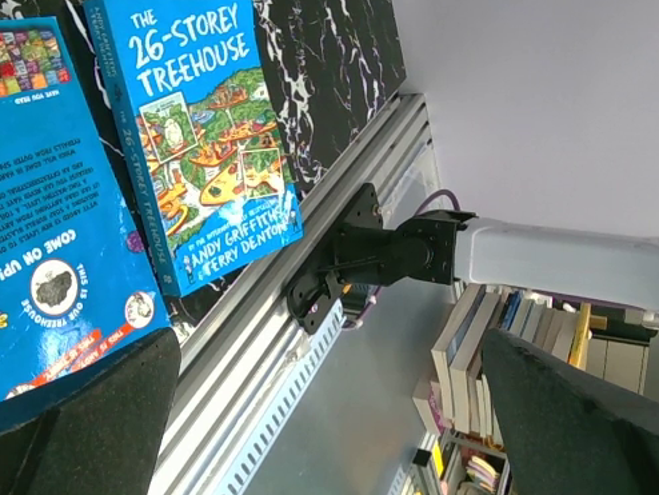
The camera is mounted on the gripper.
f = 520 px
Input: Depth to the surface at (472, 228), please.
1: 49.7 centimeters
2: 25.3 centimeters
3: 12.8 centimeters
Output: 1
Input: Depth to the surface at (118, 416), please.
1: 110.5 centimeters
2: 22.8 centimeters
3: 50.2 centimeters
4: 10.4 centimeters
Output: 4
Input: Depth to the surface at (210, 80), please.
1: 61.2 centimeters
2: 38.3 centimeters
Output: 2
